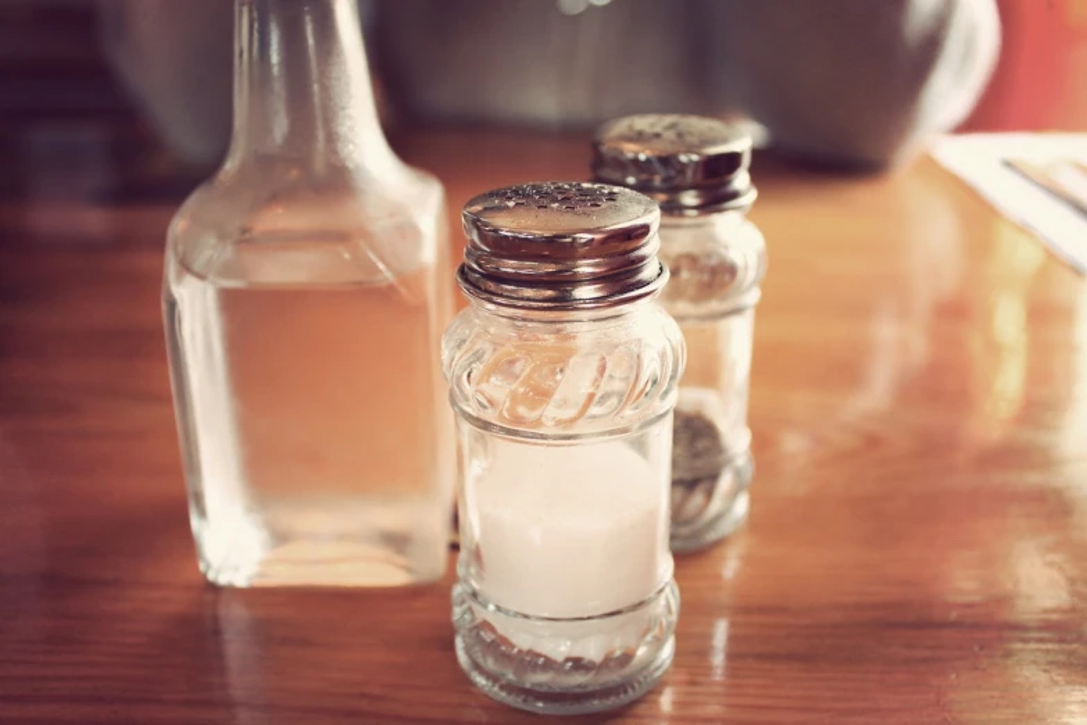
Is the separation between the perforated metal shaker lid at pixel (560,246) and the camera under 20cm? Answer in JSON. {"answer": false}
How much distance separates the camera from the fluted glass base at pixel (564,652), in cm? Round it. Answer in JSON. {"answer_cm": 34}
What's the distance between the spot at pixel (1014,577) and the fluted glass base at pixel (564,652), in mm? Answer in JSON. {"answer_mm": 105}
